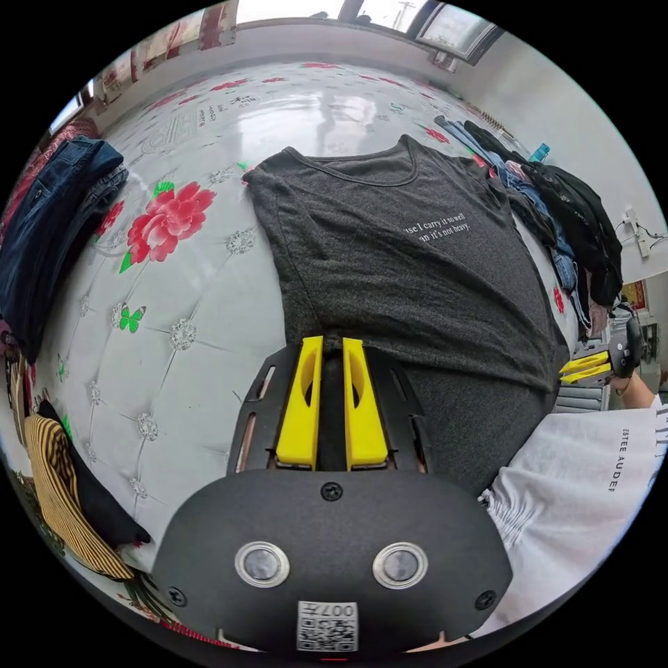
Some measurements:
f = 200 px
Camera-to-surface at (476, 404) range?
202 millimetres
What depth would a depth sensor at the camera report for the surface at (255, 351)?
175 millimetres
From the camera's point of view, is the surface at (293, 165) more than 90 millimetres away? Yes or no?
Yes
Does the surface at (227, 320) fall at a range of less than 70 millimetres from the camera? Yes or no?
No
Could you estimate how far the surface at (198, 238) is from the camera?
177 millimetres
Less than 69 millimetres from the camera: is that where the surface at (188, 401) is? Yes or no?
No
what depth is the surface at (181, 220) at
176 millimetres
